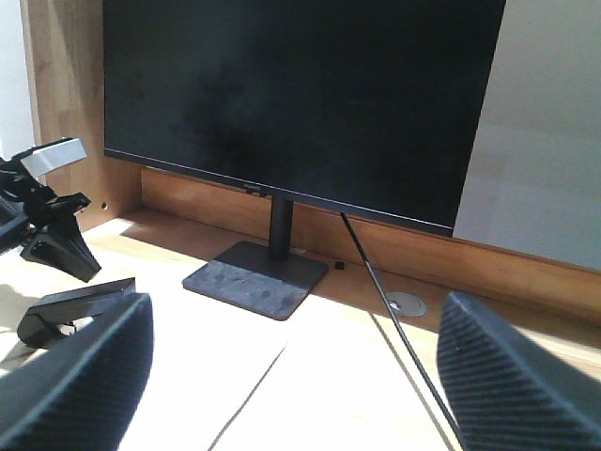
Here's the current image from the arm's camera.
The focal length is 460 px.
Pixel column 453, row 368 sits 112 mm from the camera.
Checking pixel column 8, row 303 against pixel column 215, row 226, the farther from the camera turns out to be pixel column 215, row 226.
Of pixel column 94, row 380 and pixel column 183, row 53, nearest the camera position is pixel column 94, row 380.
